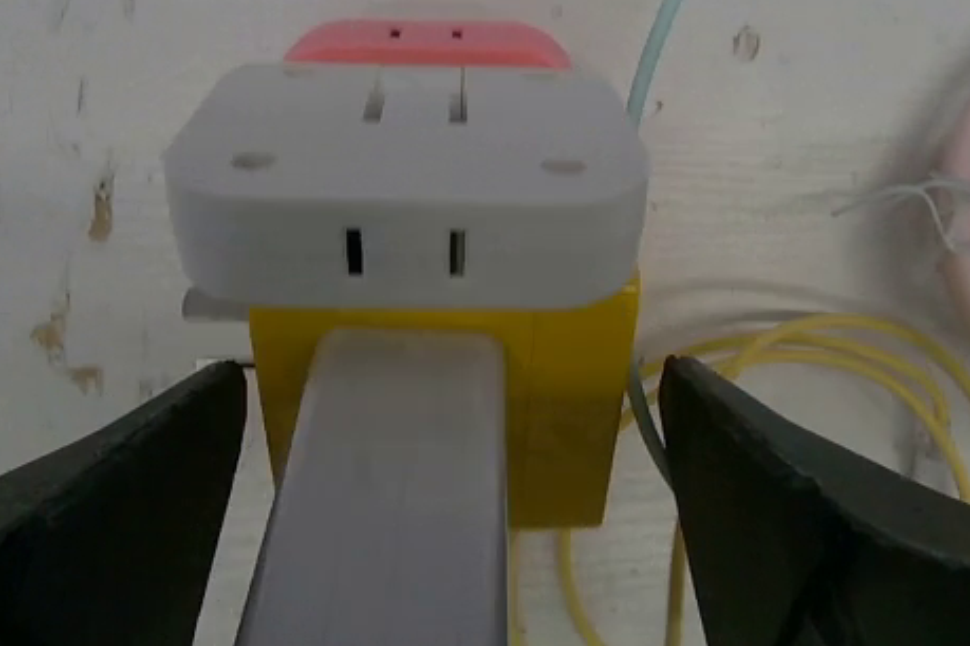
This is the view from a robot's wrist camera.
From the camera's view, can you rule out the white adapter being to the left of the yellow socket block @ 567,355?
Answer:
no
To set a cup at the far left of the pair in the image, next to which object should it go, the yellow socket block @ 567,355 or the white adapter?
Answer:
the white adapter
